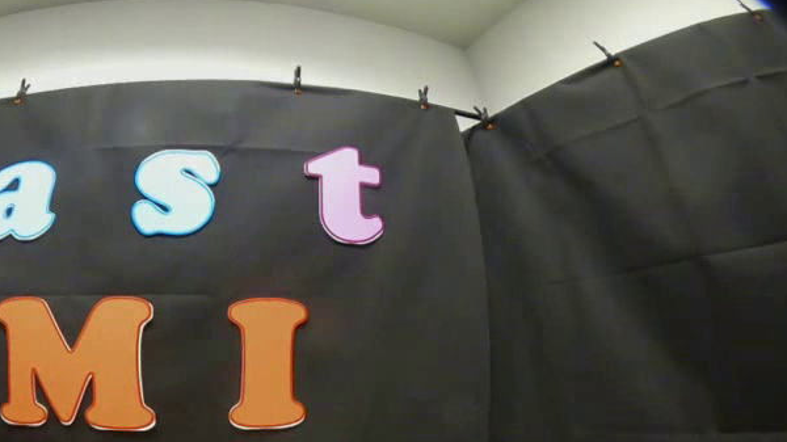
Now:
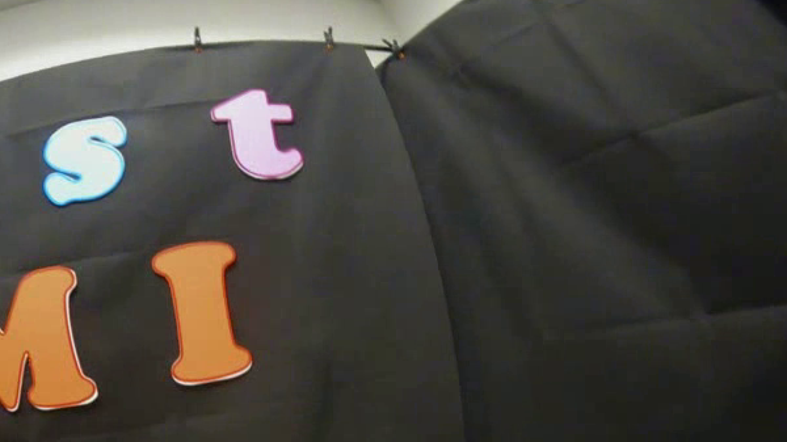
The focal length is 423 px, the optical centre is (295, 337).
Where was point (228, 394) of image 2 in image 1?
[277, 441]
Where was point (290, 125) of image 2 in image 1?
[376, 189]
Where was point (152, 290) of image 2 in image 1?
[224, 336]
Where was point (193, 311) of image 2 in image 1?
[259, 362]
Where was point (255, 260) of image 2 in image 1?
[324, 322]
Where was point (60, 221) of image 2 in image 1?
[144, 250]
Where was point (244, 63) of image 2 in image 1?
[340, 114]
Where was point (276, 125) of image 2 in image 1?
[363, 188]
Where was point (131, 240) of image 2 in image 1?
[210, 283]
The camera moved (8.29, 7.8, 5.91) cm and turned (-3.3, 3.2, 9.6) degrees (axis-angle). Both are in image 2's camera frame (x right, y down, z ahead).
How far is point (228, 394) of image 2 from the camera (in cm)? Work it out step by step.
Same point in image 1: (277, 441)
Lens distortion: too large to triangulate
Estimated depth ~ 81.3 cm
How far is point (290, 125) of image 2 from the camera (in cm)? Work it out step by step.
Same point in image 1: (376, 189)
Lens distortion: too large to triangulate
Estimated depth ~ 86.7 cm
